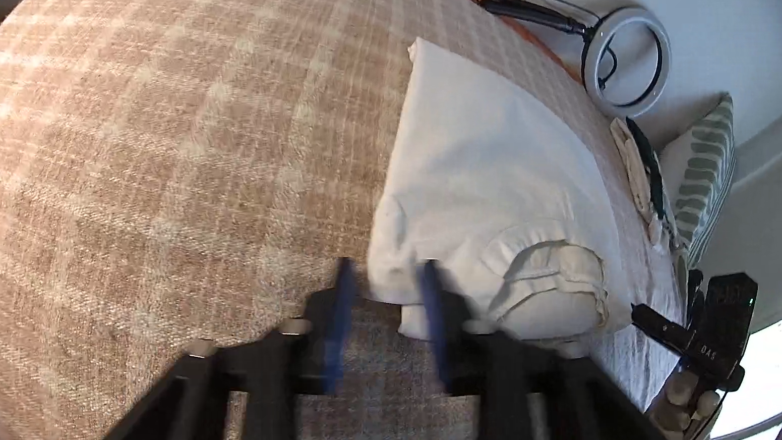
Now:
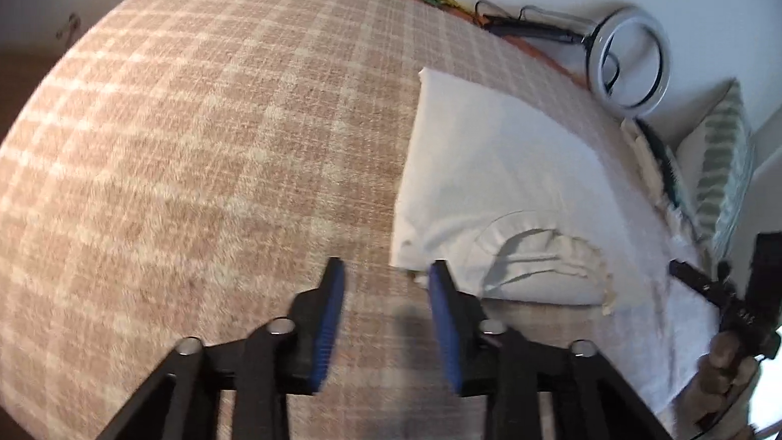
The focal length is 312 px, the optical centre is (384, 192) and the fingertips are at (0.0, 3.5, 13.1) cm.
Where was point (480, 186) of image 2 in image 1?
[479, 190]
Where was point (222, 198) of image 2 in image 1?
[144, 217]
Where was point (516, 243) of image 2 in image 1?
[521, 260]
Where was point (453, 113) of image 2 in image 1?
[450, 97]
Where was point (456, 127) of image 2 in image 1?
[453, 115]
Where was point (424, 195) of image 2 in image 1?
[414, 204]
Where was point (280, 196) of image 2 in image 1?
[219, 214]
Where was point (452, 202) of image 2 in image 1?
[446, 213]
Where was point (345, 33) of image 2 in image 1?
out of view
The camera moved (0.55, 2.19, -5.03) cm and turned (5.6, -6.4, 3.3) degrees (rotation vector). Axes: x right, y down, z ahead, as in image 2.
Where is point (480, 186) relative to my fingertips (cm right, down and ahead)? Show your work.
Same point in image 1: (479, 190)
Lens distortion: small
With the camera's turn undone = (479, 190) rotated by (-5.6, 6.4, -3.3) degrees = (520, 214)
Shift in x = 520 - 480 = 40 px
Pixels from centre = 520 - 384 = 136 px
Depth = (focal length · move right - pixels from centre · move ahead) / shift = (312 · 0.55 - 136 · (-5.03)) / 40 = (171.6 - (-684.08)) / 40 = 855.68 / 40 = 21.4 cm
Right of the camera ≈ 6.8 cm
Down from the camera ≈ -0.5 cm
Offset = (right, down, depth) - fingertips = (6.8, -0.5, 21.4) - (0.0, 3.5, 13.1) = (6.8, -4.0, 8.3) cm
Would closing now pinch that exact spot? no
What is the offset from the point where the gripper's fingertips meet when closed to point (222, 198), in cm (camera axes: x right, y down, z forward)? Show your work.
Same point in image 1: (144, 217)
Lens distortion: too large to triangulate
Depth ≈ 15.7 cm
Right of the camera ≈ -9.0 cm
Down from the camera ≈ 0.3 cm
Offset = (right, down, depth) - fingertips = (-9.0, 0.3, 15.7) - (0.0, 3.5, 13.1) = (-9.0, -3.2, 2.6) cm
Would closing now pinch that exact spot? no
